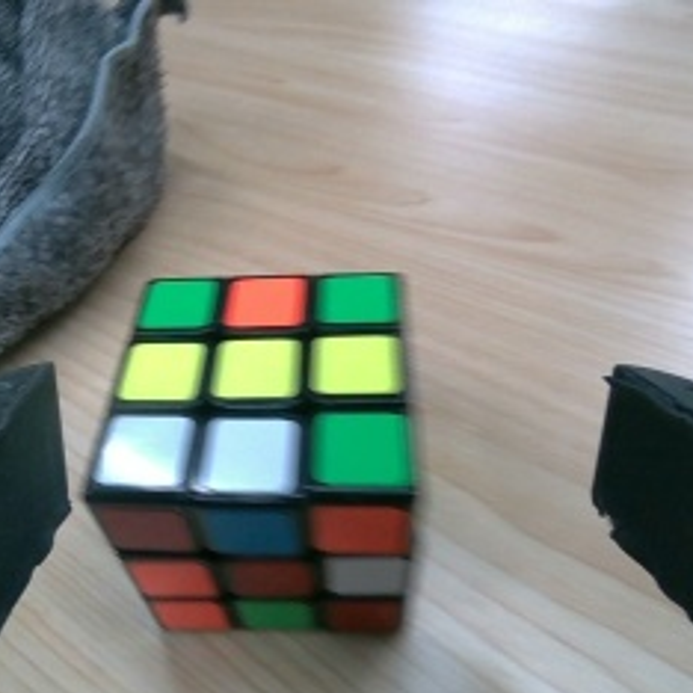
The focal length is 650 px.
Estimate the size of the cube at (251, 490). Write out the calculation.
Physical size ≈ 7.5 cm
Opposite edges: (251, 276), (251, 626)
Size in the image = 626 - 276 = 350 px
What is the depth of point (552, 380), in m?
0.184
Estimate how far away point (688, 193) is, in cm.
23.8
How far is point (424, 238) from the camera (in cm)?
23.5
